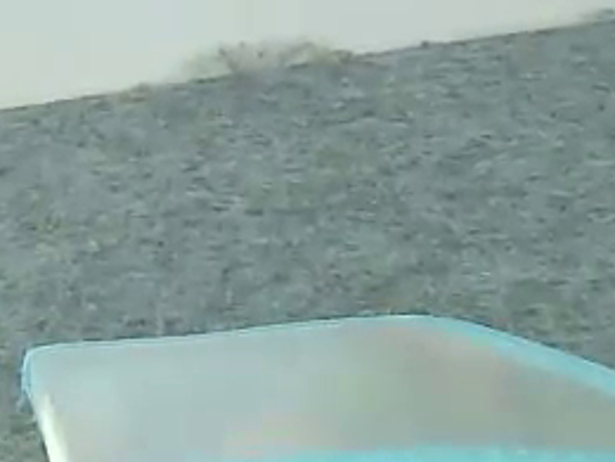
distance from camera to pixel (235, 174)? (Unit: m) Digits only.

0.418

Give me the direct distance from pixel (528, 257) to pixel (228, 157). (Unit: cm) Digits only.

12.7

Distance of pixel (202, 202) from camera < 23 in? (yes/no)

Yes

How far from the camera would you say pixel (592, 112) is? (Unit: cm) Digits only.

44.0

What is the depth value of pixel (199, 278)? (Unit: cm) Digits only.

36.6

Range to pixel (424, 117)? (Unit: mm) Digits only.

444

